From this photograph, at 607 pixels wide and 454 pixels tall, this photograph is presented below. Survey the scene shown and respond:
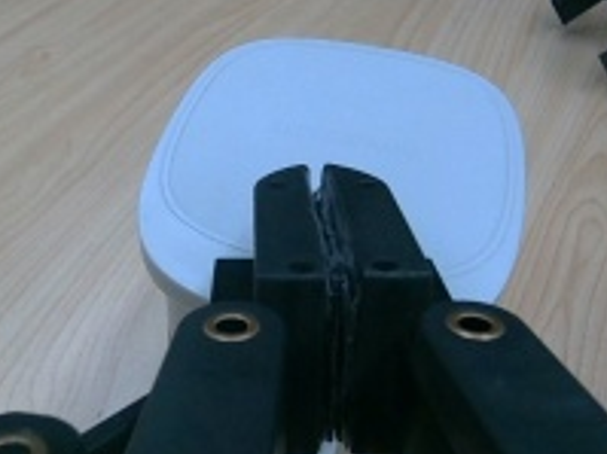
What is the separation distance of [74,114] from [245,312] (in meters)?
0.293

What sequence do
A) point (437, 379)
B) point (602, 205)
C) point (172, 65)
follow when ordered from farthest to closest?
1. point (172, 65)
2. point (602, 205)
3. point (437, 379)

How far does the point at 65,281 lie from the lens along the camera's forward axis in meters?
0.259

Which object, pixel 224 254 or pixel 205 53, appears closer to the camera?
pixel 224 254

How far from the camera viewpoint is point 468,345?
7.4 cm

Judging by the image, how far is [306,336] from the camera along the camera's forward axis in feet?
0.277

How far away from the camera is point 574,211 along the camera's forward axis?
306mm

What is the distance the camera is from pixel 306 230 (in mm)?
95

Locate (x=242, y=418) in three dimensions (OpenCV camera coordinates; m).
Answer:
(-0.006, 0.018, 0.062)

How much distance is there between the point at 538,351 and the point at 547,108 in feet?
1.056

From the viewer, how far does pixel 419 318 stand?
0.277 feet

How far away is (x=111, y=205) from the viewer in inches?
11.50

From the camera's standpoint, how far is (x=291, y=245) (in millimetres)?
91

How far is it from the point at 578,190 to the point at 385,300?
0.262 m

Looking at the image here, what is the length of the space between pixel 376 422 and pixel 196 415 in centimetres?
3.3

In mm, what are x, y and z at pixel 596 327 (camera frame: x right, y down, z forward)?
(112, 39, 258)

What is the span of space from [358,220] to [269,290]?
2.0cm

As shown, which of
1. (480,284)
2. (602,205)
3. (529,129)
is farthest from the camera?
(529,129)

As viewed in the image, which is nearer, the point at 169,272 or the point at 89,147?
the point at 169,272

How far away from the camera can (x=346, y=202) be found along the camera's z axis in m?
0.103

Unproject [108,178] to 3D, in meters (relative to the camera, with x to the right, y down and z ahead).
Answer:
(-0.092, -0.023, 0.305)

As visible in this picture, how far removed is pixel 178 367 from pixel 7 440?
0.018 meters

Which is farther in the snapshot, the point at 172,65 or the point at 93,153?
the point at 172,65
